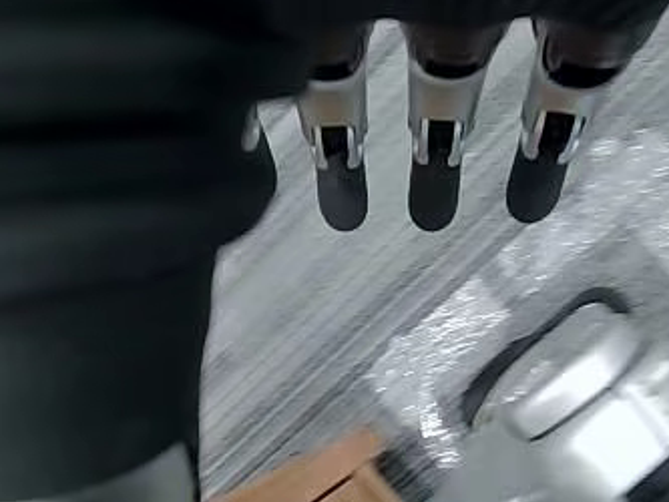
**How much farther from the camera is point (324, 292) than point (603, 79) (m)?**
0.548 m

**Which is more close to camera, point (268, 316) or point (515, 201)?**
point (515, 201)

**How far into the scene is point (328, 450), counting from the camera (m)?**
0.539 m

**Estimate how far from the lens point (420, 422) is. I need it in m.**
0.632 m

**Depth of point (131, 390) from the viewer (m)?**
0.062 m

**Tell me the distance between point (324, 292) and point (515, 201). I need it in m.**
0.503 m

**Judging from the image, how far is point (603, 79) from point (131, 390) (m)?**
0.116 m

